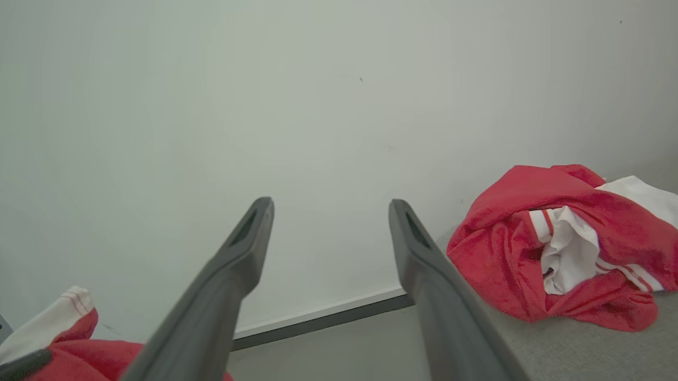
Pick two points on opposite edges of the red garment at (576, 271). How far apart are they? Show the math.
True span ≈ 12.2 cm
Edge pixels: (545, 318), (626, 198)
Span in pixels = sqrt((626 - 545)^2 + (318 - 198)^2) = 145 px
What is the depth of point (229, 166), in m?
0.679
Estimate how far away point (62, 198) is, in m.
0.709
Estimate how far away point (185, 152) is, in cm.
67.0
